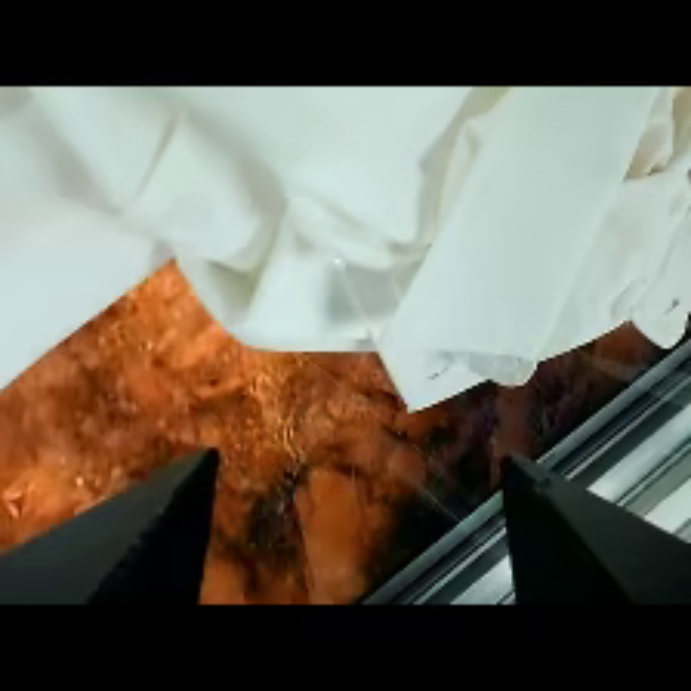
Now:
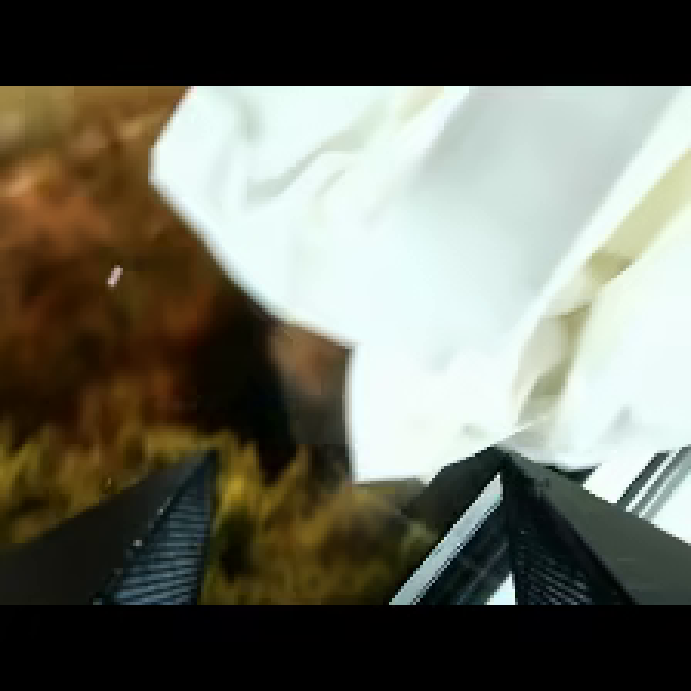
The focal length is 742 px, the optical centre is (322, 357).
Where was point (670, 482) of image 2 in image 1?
[683, 477]
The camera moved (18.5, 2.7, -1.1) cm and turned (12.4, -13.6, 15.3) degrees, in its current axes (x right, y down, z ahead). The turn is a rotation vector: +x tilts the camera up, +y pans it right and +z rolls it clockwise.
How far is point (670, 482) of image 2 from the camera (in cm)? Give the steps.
In image 1: (683, 477)
Lens distortion: small
Without the rotation = (683, 477) rotated by (-12.4, 13.6, -15.3) degrees = (1010, 533)
Shift in x = 1010 − 670 = 340 px
Pixels from centre = 1010 − 322 = 688 px
Depth = (focal length × move right − pixels from centre × move ahead) ÷ shift = (742 × 18.5 − 688 × (-1.1)) ÷ 340 = (13727 − (-756.8)) ÷ 340 = 14483.8 ÷ 340 = 42.6 cm
